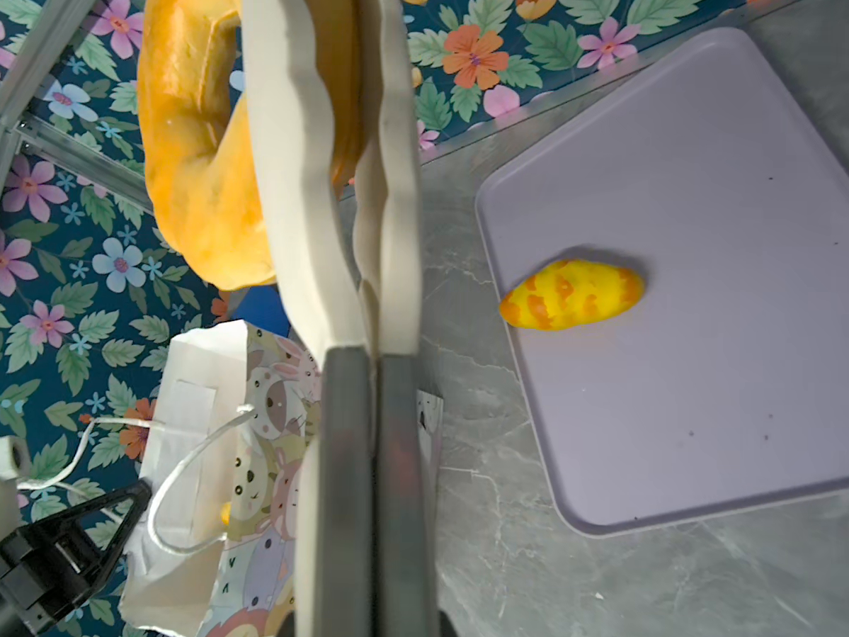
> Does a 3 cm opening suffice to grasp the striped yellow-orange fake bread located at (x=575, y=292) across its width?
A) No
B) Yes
A
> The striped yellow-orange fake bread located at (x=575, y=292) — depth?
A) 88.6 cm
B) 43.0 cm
B
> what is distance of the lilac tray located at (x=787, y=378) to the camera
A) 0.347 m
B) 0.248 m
A
